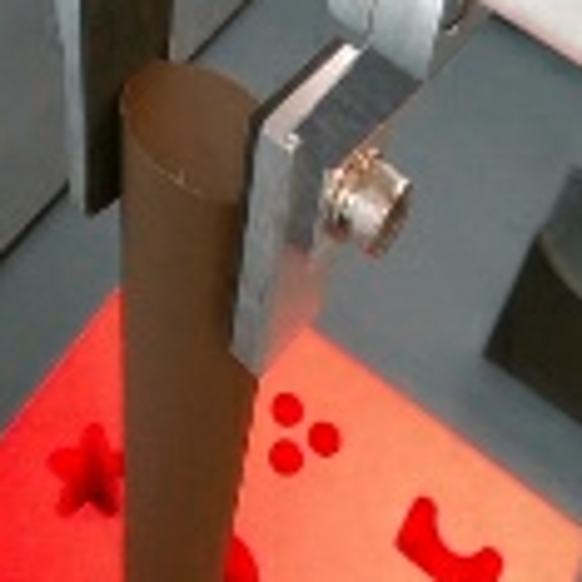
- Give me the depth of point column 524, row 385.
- 46.3 centimetres
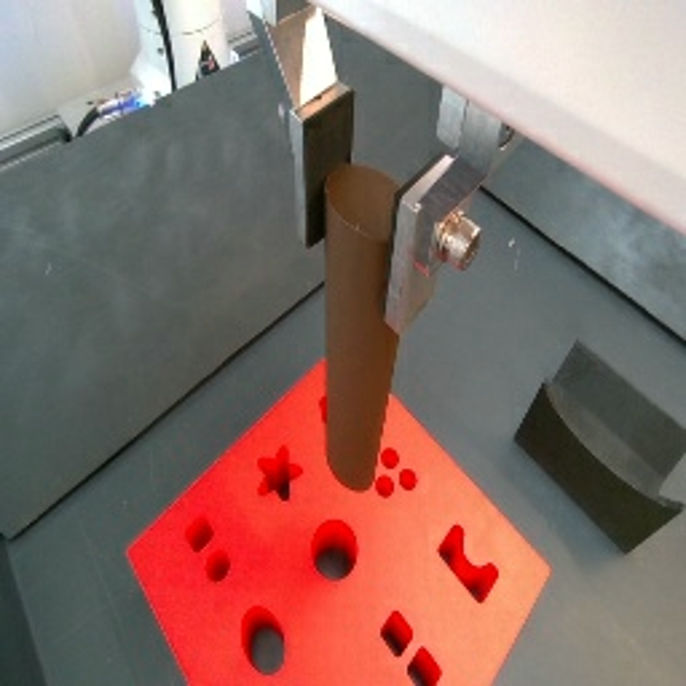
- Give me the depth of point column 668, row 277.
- 47.5 centimetres
